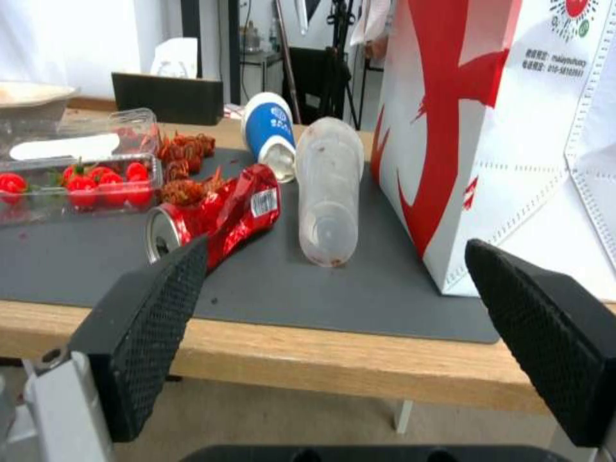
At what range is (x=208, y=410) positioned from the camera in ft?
3.59

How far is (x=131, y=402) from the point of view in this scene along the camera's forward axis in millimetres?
73

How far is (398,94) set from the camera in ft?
1.19

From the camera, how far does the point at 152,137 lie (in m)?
0.48

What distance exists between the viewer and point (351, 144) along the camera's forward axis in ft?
1.23

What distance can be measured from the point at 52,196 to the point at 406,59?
0.40 m

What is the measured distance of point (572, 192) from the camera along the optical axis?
263 mm

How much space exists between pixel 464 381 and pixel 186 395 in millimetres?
1131

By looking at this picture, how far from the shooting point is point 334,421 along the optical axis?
3.635 feet

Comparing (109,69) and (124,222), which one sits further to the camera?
(109,69)

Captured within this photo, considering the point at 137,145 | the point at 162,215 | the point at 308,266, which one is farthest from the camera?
the point at 137,145

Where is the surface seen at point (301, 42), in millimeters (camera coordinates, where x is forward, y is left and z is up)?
(2619, 63, 1207)

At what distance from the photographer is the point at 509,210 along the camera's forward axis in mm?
259

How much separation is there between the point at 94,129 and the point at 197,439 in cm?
83.2

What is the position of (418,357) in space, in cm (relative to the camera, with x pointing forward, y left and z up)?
(22.9, -8.1, -7.0)

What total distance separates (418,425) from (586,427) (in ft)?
3.92

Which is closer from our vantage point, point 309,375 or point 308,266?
point 309,375

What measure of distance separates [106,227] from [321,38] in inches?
101.72

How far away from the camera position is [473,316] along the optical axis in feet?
0.88

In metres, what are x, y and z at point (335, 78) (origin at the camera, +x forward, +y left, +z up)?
(2.071, -0.178, 0.772)

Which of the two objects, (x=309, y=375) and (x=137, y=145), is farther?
(x=137, y=145)

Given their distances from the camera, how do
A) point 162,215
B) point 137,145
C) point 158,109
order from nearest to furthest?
point 162,215 → point 137,145 → point 158,109
